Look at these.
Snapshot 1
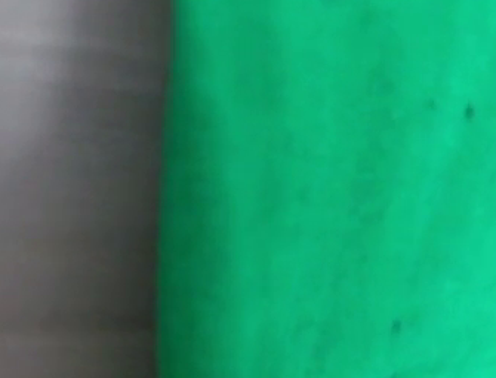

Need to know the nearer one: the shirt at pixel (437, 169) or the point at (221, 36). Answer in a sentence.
I'd say the point at (221, 36).

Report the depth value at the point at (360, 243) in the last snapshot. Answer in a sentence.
It's 0.102 meters away.

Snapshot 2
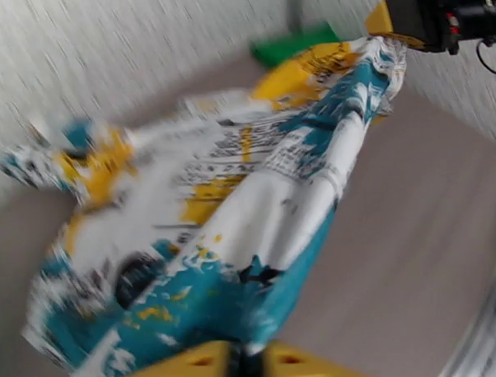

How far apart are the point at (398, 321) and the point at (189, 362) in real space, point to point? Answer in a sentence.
They're about 0.399 meters apart.

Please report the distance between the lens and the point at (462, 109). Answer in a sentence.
It's about 0.658 meters away.

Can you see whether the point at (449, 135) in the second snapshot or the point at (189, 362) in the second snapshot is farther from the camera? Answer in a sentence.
It's the point at (449, 135) in the second snapshot.

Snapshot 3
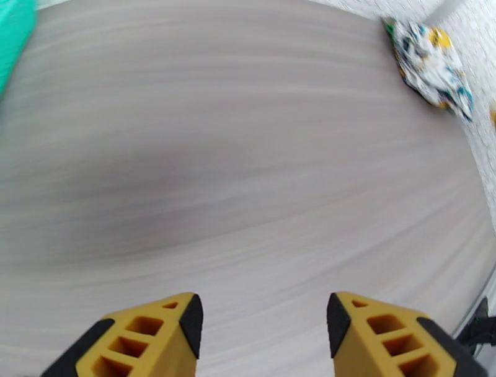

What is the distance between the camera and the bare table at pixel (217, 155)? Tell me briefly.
Close to 0.257 meters.

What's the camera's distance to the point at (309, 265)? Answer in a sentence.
That's 0.253 meters.

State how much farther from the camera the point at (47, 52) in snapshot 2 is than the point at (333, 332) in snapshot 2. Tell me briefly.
Just about 0.096 meters.

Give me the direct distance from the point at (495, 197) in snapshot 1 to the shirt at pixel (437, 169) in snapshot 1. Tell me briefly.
Somewhere around 0.020 meters.

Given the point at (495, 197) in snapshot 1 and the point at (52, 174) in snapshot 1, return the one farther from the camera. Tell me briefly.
Farther: the point at (495, 197) in snapshot 1

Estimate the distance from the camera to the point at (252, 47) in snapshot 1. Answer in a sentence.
It's roughly 0.087 meters from the lens.

